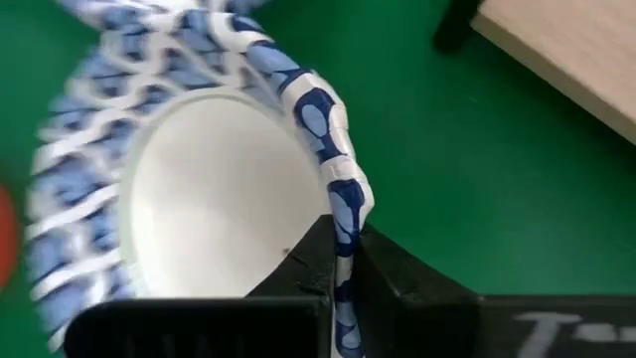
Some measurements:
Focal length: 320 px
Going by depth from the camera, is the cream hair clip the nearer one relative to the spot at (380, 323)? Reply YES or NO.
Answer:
No cream hair clip in this image
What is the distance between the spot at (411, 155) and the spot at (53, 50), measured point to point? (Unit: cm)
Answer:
23.4cm
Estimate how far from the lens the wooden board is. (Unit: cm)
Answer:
10.7cm
